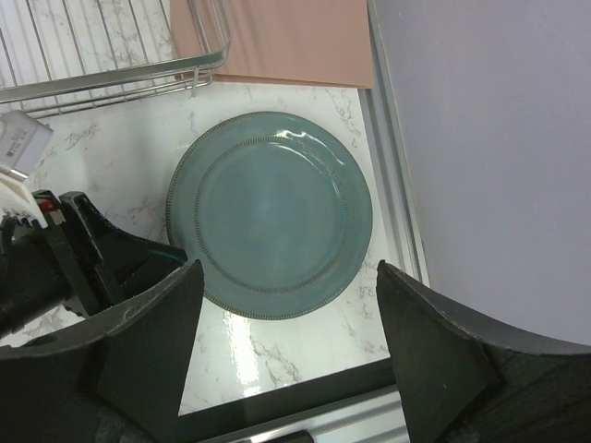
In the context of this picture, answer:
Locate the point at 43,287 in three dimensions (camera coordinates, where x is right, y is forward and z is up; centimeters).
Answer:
(-16.4, 23.4, -4.3)

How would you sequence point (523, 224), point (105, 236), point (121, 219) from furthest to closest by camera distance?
point (121, 219)
point (523, 224)
point (105, 236)

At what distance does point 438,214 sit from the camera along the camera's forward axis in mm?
450

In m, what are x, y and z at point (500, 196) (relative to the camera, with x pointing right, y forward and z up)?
(0.206, 0.357, 0.026)

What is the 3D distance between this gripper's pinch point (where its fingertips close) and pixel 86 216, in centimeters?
18.3

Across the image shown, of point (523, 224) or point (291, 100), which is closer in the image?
point (523, 224)

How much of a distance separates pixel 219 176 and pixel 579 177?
32.0cm

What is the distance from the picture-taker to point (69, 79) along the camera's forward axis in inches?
10.15

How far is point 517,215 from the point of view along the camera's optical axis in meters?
0.342

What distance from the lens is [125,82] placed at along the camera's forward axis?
0.279 m

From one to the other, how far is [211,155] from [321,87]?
0.521 ft

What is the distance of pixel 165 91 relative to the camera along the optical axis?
379 millimetres

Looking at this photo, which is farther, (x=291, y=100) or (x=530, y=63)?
(x=291, y=100)

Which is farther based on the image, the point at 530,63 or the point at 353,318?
the point at 353,318

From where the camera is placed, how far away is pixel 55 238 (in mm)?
229

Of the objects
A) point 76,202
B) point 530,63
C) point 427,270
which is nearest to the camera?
point 76,202

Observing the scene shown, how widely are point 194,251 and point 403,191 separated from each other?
26.6 cm

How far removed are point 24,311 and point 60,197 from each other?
79 mm

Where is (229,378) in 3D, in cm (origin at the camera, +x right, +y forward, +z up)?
(-6.7, 37.5, -16.3)

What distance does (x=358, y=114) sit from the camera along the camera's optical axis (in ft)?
1.433

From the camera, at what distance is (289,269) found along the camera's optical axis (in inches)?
15.30

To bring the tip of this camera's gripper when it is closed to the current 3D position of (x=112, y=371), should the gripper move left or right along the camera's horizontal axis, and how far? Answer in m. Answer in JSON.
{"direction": "left", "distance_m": 0.036}

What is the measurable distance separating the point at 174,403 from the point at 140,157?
31.3 centimetres

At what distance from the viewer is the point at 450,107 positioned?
0.401 meters

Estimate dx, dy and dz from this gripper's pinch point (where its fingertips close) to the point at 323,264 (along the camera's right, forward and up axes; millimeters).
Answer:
(35, 247, -26)

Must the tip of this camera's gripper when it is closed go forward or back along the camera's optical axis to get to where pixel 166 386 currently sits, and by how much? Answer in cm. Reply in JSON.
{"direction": "back", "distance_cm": 4.3}

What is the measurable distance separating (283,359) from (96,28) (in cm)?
40.3
